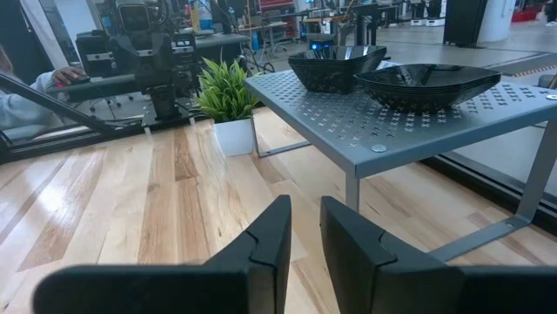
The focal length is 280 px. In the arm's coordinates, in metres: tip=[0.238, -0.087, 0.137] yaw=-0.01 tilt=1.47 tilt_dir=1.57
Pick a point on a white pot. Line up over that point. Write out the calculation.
White pot: at (232, 132)
Spot straight below the gripper: below the image
Error right in the image ≈ -0.100 m
Error up in the image ≈ 0.367 m
Image right, in the arm's axes = (cos(yaw), sin(yaw)) = (cos(-0.01), sin(-0.01)) = (1.000, -0.010)
Image up, in the arm's axes = (-sin(yaw), cos(yaw)) = (0.010, 1.000)
Move = error right × image right + error up × image up = -0.100 × (1.000, -0.010) + 0.367 × (0.010, 1.000) = (-0.096, 0.368) m
Target = tip + move = (0.238, -0.087) + (-0.096, 0.368) = (0.142, 0.281) m
Distance to move = √((-0.096)² + 0.368²) = 0.380 m
Lined up before moving (within 0.02 m)? 0.380 ≥ 0.02, so no
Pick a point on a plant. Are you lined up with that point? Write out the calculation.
Plant: at (224, 100)
Spot straight below the gripper: below the image
Error right in the image ≈ -0.104 m
Error up in the image ≈ 0.367 m
Image right, in the arm's axes = (cos(yaw), sin(yaw)) = (cos(-0.01), sin(-0.01)) = (1.000, -0.010)
Image up, in the arm's axes = (-sin(yaw), cos(yaw)) = (0.010, 1.000)
Move = error right × image right + error up × image up = -0.104 × (1.000, -0.010) + 0.367 × (0.010, 1.000) = (-0.100, 0.368) m
Target = tip + move = (0.238, -0.087) + (-0.100, 0.368) = (0.138, 0.281) m
Distance to move = √((-0.100)² + 0.368²) = 0.381 m
Lined up (within 0.02 m)? 0.381 ≥ 0.02, so no
